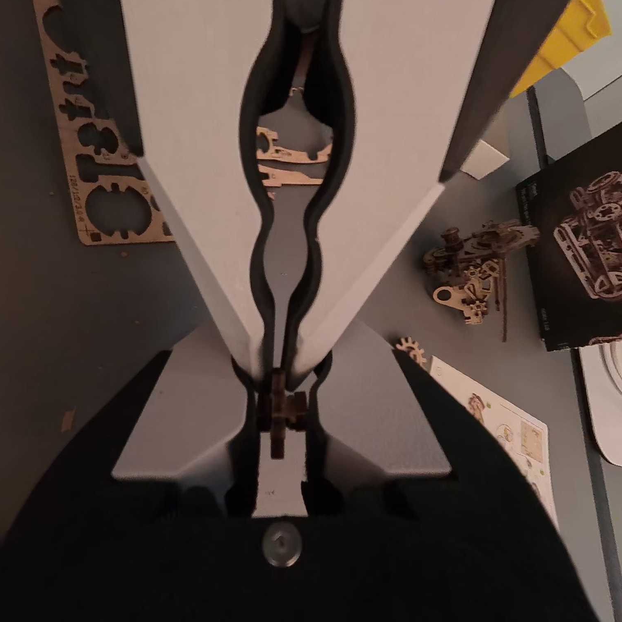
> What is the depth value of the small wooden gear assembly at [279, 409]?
3.2 in.
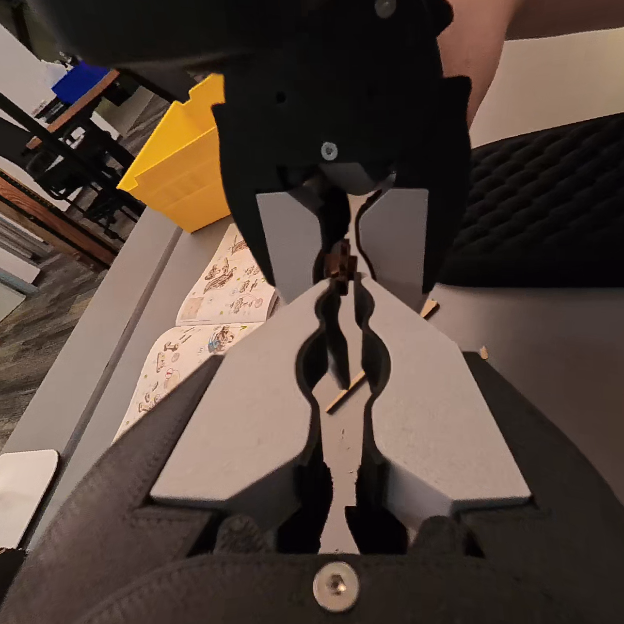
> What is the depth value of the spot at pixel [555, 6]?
7.6 in.
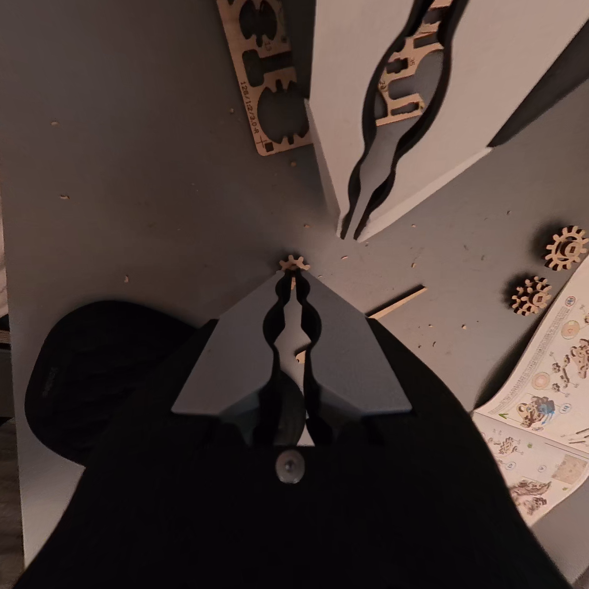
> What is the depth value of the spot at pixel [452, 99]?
2.8 in.
